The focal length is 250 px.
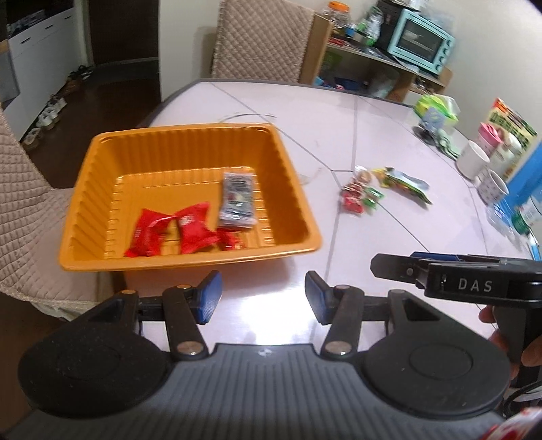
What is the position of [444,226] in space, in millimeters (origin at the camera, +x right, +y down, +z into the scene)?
(356, 24, 405)

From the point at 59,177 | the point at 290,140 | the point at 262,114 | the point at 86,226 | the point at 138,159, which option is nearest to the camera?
the point at 86,226

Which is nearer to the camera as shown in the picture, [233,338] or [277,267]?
[233,338]

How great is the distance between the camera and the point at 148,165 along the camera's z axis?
343 millimetres

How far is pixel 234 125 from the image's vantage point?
0.347 metres

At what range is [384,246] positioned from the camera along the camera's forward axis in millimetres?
351

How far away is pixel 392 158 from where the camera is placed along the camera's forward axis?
1.639 ft

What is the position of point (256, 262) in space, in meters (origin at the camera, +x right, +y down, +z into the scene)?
(-0.010, 0.058, 0.303)

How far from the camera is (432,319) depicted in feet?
0.220

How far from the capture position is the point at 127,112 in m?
1.629

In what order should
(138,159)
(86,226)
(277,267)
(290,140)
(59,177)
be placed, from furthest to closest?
(59,177) > (290,140) > (138,159) > (277,267) > (86,226)

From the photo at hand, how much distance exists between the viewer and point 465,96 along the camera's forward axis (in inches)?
39.11

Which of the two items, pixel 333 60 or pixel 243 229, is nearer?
pixel 243 229

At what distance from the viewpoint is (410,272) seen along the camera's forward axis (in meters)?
0.149

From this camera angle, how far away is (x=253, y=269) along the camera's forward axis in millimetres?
297

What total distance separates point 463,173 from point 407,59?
0.922 m

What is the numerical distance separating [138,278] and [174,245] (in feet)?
0.197

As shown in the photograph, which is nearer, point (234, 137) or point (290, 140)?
point (234, 137)

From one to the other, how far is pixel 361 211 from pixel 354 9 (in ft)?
4.542

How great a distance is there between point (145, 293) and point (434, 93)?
1.707 meters

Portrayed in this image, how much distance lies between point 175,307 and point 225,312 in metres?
0.193

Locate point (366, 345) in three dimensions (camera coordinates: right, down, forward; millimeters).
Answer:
(123, 158, 256)

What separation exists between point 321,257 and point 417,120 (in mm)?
673
